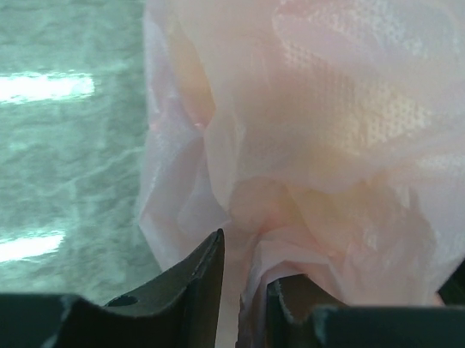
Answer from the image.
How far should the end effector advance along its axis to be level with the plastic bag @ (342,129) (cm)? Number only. 6.2
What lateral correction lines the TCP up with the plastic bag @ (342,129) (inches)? right: 2.0
